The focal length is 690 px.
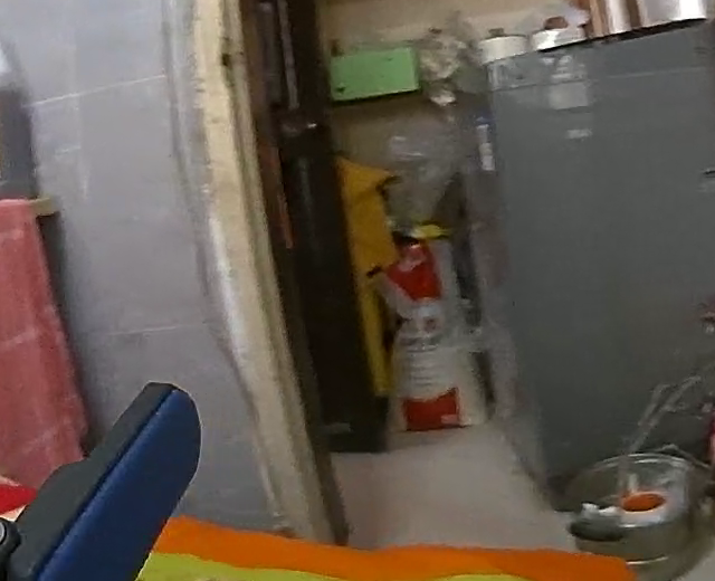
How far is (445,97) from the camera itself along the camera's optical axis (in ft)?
5.994

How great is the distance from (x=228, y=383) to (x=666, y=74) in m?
0.866

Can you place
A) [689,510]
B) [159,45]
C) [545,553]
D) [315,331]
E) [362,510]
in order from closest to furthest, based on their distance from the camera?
[545,553] < [159,45] < [689,510] < [362,510] < [315,331]

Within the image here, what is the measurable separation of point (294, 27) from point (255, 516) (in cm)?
113.4

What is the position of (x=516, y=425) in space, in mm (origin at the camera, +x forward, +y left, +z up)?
(1420, -330, -292)

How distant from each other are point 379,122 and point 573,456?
110.3cm

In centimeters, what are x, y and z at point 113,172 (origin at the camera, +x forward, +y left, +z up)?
(78.9, 29.9, 13.2)

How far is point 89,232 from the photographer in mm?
805

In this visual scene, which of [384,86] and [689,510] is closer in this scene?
[689,510]

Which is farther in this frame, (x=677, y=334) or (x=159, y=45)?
(x=677, y=334)

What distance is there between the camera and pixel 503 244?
3.873 ft

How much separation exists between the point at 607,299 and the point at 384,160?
857mm

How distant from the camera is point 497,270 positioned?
50.83 inches

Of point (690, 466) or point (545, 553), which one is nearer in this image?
point (545, 553)

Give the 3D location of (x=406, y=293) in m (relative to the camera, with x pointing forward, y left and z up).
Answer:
(1.694, -0.119, -0.007)

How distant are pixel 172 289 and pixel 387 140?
1185mm

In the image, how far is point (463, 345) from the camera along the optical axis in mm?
1716

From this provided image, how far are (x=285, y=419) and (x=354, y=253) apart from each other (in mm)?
878

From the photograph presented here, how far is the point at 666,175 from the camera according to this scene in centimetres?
108.5

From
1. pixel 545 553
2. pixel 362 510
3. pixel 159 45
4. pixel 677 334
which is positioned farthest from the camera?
pixel 362 510

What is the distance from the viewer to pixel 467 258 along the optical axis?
5.578 ft

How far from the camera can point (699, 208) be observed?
1090 millimetres

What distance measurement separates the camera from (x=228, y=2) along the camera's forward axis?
77.0 centimetres
